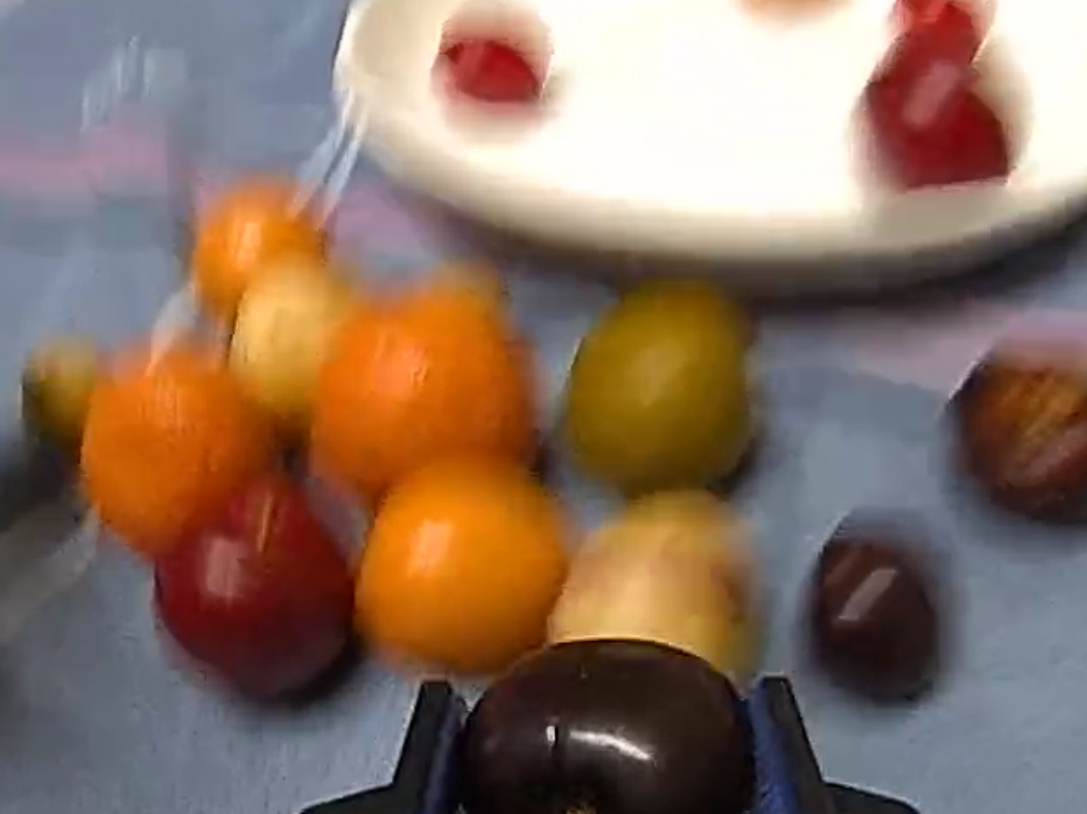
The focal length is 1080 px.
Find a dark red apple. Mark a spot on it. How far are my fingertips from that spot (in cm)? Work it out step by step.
Where the fingertips would meet: pixel (621, 737), depth ≈ 12.9 cm
Dark red apple: pixel (252, 590), depth ≈ 17.2 cm
Forward = object depth − fingertip depth = 17.2 − 12.9 = 4.3 cm
Right of the fingertips ≈ -6.1 cm
Down from the fingertips ≈ -1.1 cm
Straight-line distance = √(forward² + right² + down²) = √(4.3² + (-6.1)² + (-1.1)²) = 7.5 cm
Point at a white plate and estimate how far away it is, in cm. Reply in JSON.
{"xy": [690, 132], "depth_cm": 29.5}
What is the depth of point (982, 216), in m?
0.214
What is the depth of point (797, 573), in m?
0.197
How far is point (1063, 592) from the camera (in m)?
0.186
